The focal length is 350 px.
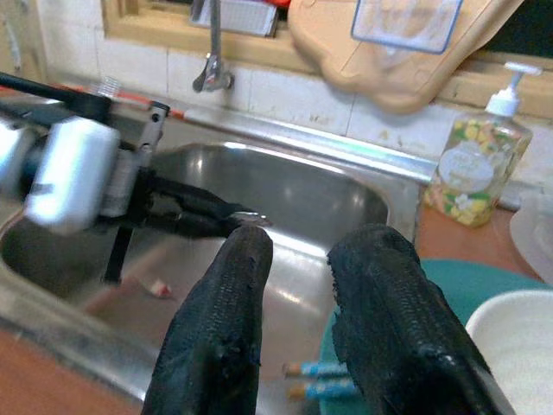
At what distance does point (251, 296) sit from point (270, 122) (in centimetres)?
57.0

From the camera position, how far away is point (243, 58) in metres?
0.618

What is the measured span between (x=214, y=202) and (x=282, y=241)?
12.73 inches

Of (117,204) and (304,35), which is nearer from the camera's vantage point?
(117,204)

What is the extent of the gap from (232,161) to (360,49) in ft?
0.850

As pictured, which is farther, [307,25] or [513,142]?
[307,25]

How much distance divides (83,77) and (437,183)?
0.778 metres

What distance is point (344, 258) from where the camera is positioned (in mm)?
91

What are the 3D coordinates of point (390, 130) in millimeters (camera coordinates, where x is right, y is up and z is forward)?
(181, 116, 546)

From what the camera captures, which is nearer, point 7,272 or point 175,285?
point 7,272

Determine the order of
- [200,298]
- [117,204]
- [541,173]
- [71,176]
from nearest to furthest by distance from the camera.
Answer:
[200,298] → [71,176] → [117,204] → [541,173]

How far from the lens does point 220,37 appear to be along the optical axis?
1.882 ft

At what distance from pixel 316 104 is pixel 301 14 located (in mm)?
138

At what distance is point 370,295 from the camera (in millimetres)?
73

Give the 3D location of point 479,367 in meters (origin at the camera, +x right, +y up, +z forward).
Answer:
(0.033, -0.027, 0.056)

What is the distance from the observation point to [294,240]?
22.42 inches

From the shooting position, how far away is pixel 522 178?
49.2 centimetres

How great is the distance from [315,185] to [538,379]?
37.3 cm

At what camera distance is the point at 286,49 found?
0.581 meters

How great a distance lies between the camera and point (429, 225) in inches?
16.22

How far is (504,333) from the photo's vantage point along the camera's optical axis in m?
0.183

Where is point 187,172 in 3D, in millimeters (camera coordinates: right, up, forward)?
(-143, 52, 559)

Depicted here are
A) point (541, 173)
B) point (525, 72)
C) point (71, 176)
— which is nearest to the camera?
point (71, 176)
